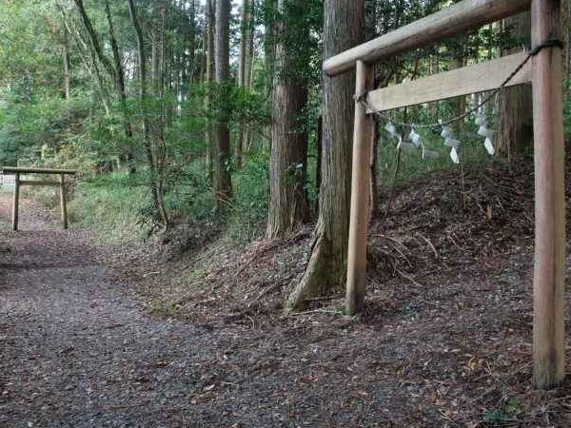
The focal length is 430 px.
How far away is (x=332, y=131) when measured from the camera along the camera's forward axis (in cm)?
507

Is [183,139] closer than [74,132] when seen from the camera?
Yes

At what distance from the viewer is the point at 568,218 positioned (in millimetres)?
5830

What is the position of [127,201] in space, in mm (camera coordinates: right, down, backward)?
(-4815, -390, -12852)

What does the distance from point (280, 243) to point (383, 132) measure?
364cm

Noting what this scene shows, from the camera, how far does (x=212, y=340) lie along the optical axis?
4.24 meters

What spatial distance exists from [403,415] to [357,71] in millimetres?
3120

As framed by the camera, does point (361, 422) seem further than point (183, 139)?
No

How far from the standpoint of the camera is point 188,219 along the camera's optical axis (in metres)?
9.29

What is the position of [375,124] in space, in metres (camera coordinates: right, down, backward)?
(1.36, -1.36, -6.51)

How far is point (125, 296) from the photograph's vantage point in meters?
6.49

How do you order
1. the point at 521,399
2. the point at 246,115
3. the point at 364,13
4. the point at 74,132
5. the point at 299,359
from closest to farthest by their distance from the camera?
1. the point at 521,399
2. the point at 299,359
3. the point at 364,13
4. the point at 246,115
5. the point at 74,132

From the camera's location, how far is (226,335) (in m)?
4.43

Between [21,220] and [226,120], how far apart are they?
11.9 meters

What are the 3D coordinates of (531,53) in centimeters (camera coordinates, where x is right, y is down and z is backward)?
(150, -98, -265)

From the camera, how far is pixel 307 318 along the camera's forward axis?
4615mm

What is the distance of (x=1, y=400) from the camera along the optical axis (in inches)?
113

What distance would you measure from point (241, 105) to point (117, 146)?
11.6 feet

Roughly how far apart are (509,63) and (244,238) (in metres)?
5.36

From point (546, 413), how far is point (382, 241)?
336 centimetres

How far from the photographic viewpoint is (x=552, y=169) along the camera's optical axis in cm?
254

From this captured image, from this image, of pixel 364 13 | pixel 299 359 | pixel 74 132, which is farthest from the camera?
pixel 74 132

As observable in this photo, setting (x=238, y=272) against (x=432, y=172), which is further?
(x=432, y=172)
